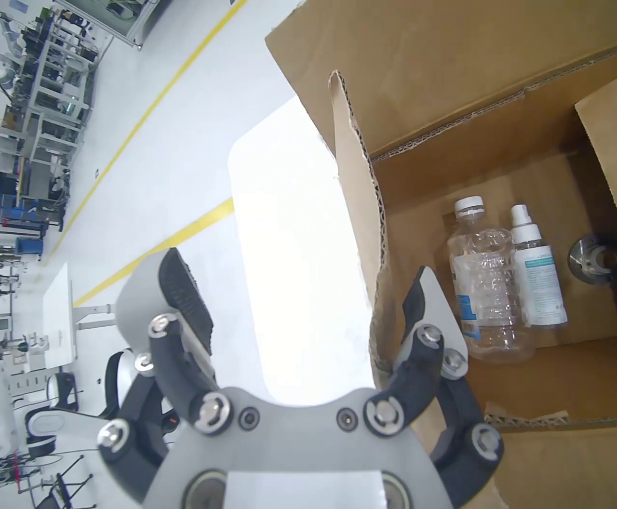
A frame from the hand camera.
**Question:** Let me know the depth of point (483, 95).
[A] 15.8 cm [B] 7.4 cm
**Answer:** A

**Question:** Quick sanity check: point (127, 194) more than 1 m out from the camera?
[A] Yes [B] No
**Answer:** A

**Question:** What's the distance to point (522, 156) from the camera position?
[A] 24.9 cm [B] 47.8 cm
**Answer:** A

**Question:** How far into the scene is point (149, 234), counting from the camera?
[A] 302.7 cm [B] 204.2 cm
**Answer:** B

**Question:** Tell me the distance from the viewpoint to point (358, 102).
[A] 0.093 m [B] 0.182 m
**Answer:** B

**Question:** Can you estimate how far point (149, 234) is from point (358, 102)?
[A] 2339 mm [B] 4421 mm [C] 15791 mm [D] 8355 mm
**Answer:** A

